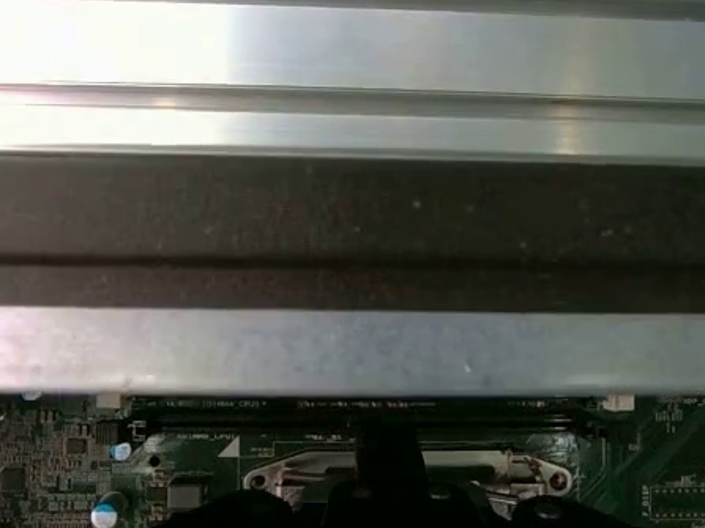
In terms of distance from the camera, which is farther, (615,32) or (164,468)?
(615,32)

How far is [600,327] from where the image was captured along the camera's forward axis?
0.051 m

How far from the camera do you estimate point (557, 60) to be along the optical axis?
0.240m

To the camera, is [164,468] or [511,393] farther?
[164,468]

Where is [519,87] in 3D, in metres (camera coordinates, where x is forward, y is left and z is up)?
(0.239, -0.065, 0.069)

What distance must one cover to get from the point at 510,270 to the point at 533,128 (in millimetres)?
206

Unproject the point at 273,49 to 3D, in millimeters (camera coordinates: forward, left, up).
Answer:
(232, 30, 81)

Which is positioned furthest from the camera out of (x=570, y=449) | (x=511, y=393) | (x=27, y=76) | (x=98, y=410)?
(x=27, y=76)

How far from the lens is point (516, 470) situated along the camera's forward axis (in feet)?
0.655

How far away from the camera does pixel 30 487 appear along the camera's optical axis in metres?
0.195

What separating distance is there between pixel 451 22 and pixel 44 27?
15.3 cm

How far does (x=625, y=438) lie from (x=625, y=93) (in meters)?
0.130

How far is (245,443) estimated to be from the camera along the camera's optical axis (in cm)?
19.9

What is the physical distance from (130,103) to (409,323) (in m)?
0.210

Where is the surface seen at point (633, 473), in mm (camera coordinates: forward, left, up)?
(204, -91, -68)

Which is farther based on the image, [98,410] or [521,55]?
[521,55]

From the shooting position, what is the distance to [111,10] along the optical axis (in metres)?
0.227

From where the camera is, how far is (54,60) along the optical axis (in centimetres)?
22.6

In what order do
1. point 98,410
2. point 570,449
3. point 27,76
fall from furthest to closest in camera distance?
point 27,76 > point 570,449 > point 98,410

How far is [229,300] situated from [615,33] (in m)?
0.241

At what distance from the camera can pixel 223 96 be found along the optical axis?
0.232m

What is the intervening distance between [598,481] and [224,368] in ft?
0.618

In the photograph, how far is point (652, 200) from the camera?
1.97 inches
